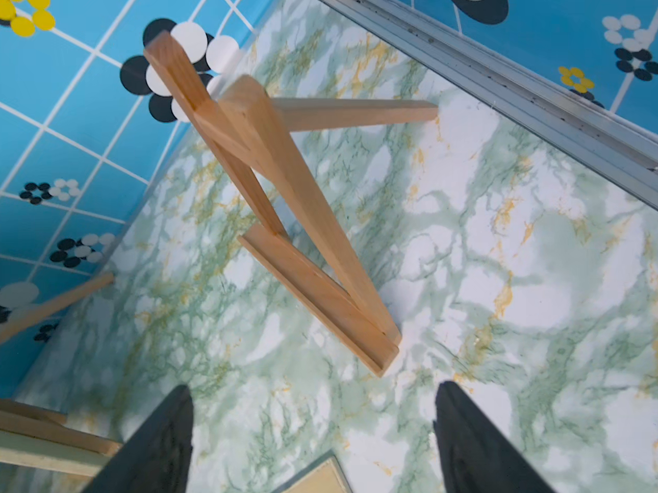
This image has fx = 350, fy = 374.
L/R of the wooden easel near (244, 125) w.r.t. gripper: left
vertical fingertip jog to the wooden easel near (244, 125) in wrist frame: up 5.3 cm
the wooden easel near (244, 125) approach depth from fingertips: 7.1 cm
